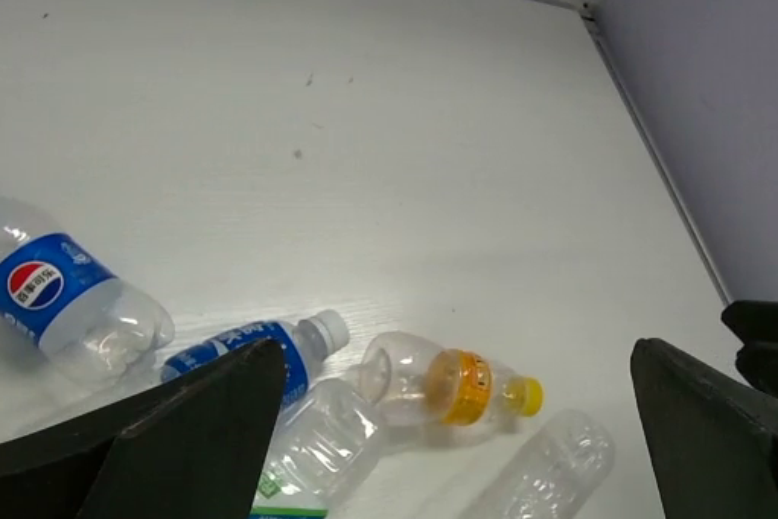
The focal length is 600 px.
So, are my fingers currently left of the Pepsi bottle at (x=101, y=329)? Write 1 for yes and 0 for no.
0

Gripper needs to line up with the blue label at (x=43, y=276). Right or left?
left

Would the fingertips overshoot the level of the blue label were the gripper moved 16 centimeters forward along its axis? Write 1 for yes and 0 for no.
1

